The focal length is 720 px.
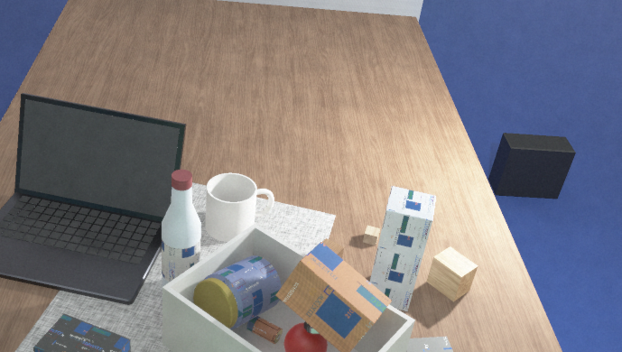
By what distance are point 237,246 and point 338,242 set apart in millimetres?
260

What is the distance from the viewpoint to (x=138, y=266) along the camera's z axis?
1.187 meters

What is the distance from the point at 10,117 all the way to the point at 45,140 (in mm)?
306

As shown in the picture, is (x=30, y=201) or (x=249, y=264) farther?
(x=30, y=201)

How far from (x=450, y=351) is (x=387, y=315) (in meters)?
0.137

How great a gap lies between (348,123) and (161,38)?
1.971 feet

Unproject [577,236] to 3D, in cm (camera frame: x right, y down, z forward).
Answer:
(92.0, 20.7, 248.6)

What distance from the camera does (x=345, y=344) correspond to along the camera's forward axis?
0.981m

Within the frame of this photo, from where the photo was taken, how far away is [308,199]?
1.413 metres

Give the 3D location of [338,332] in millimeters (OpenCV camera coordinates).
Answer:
(37, 215, 980)

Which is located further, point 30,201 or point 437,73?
point 437,73

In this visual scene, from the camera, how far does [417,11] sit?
7.312 ft

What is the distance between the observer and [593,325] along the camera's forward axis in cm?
213.9

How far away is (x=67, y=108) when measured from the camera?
1.257 metres

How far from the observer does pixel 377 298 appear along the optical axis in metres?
0.990

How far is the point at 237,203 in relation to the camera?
123.3 centimetres
